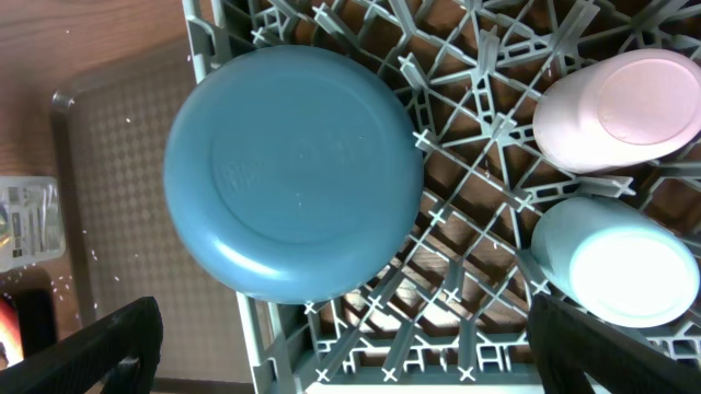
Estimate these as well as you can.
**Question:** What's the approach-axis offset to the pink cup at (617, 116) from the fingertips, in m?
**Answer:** 0.116 m in the pointing direction.

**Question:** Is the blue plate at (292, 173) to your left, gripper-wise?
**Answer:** yes

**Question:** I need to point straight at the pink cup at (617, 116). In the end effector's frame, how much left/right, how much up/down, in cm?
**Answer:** In the end effector's frame, pointing the fingers straight at the pink cup at (617, 116) calls for a shift of 14.2 cm to the right and 3.2 cm up.

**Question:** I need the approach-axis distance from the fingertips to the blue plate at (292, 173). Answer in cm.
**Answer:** Around 15.1 cm forward.

